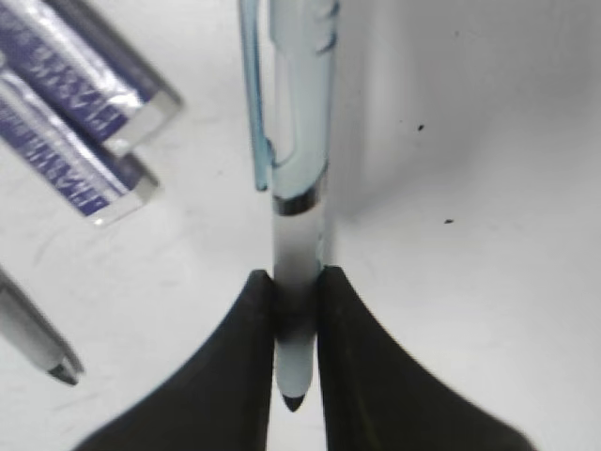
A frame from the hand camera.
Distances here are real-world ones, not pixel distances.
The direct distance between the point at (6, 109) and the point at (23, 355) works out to 118 mm.
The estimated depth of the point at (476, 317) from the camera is 170 mm.
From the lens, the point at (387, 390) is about 68 mm away.
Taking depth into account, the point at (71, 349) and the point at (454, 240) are 161 mm apart.
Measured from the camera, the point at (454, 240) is 152 mm away.
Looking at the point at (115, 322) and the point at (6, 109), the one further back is the point at (115, 322).
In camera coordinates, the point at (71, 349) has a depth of 196 mm.
